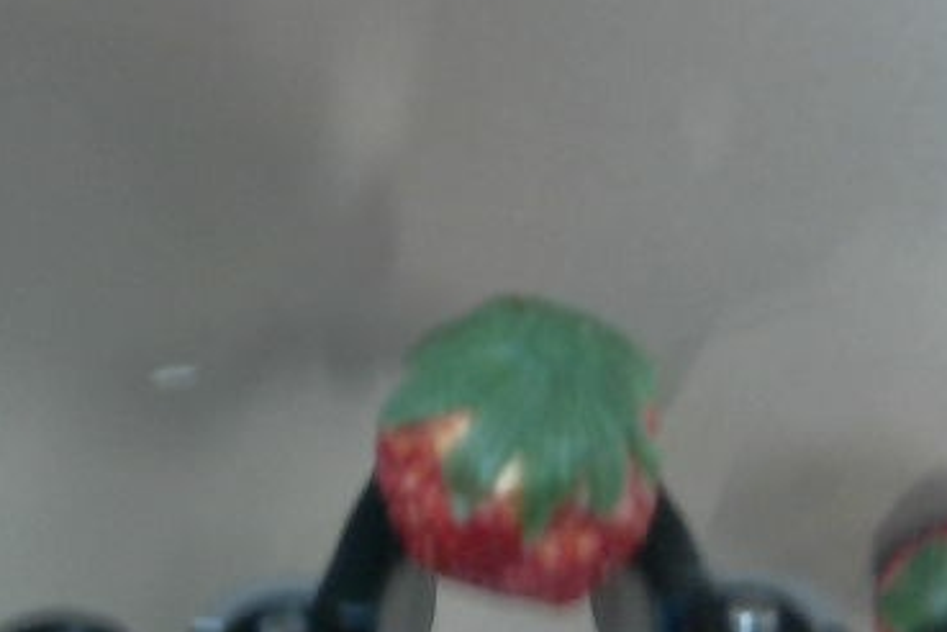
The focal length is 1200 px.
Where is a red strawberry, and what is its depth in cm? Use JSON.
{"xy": [517, 458], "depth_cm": 12.7}
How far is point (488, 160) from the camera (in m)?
0.142
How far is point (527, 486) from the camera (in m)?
0.126
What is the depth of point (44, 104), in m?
0.131
